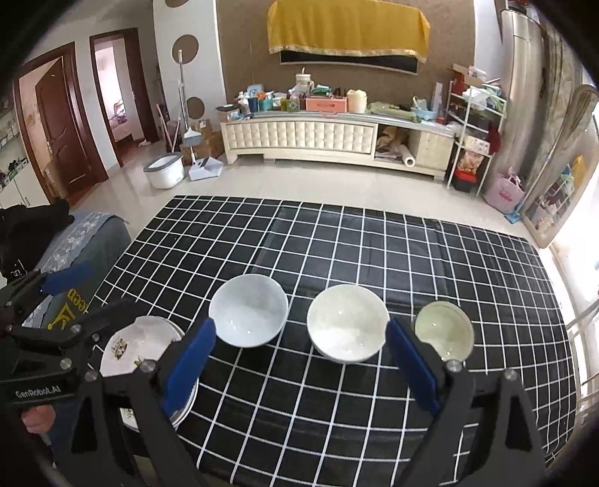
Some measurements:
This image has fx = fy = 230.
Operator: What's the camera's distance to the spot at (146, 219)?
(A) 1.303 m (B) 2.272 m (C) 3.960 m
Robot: (A) 1.303 m
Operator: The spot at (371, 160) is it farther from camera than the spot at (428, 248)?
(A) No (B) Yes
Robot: (B) Yes
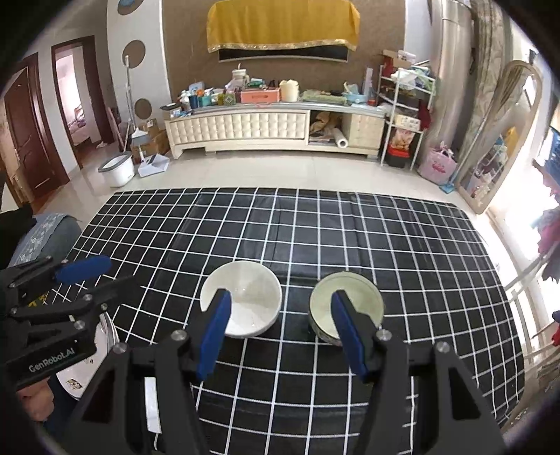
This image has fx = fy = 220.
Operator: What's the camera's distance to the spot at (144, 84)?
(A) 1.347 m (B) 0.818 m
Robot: (A) 1.347 m
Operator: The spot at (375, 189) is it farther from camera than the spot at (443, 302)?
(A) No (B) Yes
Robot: (B) Yes
